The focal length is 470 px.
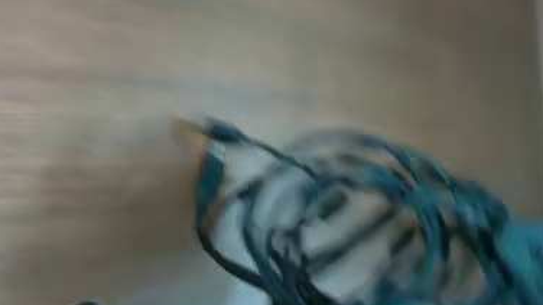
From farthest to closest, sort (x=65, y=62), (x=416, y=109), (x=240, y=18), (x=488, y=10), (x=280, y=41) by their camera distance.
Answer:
(x=488, y=10) → (x=416, y=109) → (x=280, y=41) → (x=240, y=18) → (x=65, y=62)

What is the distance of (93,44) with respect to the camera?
0.817 ft

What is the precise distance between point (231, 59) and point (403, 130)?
21.3 cm

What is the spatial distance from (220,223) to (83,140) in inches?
3.88

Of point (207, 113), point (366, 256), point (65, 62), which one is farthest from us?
point (366, 256)

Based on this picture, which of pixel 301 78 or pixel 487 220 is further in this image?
pixel 301 78

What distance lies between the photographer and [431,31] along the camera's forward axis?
510 millimetres

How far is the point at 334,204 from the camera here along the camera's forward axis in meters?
0.374

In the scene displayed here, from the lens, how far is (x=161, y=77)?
27.6 centimetres

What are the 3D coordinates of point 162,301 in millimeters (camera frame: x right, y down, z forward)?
(-62, 84, 264)

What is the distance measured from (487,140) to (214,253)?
1.424 ft

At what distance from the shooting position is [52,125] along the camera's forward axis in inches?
9.10

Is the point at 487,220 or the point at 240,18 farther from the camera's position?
the point at 240,18

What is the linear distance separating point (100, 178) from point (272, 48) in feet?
0.519

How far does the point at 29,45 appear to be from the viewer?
22.7 cm

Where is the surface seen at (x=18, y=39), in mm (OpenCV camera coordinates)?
(-121, -54, 223)

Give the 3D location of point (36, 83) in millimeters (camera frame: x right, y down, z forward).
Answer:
(-114, -34, 228)

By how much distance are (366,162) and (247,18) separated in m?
0.163

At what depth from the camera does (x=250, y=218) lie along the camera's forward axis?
313 mm

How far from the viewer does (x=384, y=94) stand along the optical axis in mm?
437

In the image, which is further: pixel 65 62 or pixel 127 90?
pixel 127 90

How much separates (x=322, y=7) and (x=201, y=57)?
13.6cm

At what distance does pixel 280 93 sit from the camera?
34.2 cm
